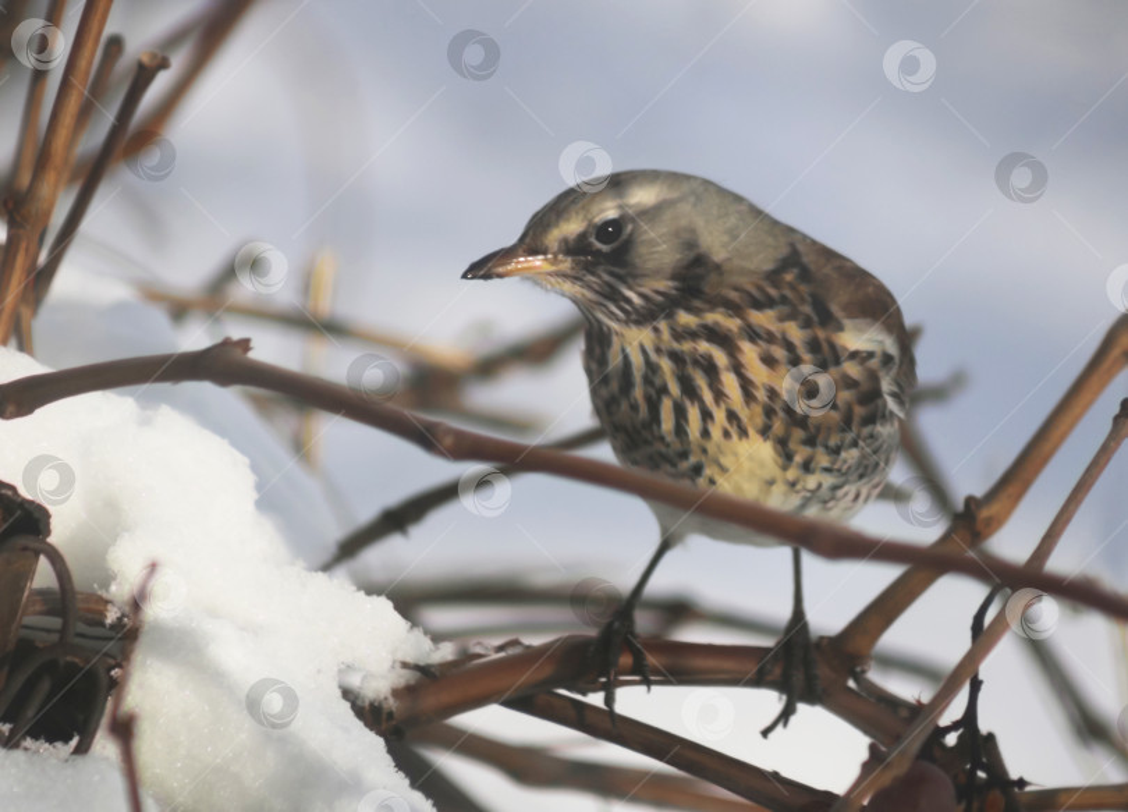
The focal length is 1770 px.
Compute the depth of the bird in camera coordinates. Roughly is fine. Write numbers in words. forty-seven centimetres
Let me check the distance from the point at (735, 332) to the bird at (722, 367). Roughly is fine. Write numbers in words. one centimetre
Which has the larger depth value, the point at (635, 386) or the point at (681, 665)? the point at (635, 386)
